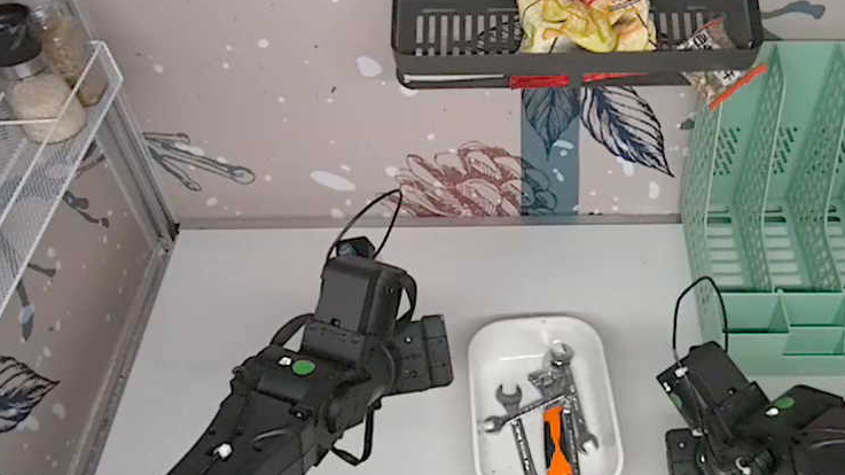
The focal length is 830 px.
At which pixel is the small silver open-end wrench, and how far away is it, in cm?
(499, 422), 100.5 cm
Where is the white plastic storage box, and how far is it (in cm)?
(546, 397), 102.5 cm
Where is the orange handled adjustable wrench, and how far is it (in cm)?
(560, 467), 96.7 cm
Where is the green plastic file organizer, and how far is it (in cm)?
(790, 269), 117.9 cm
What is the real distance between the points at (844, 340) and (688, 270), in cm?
23.6
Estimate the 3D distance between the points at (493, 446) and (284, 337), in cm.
40.2
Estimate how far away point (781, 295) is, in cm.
103.4
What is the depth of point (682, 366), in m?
0.72
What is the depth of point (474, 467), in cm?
91.0
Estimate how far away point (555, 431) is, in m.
0.99
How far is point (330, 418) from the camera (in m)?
0.59
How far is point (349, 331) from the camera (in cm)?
63.8
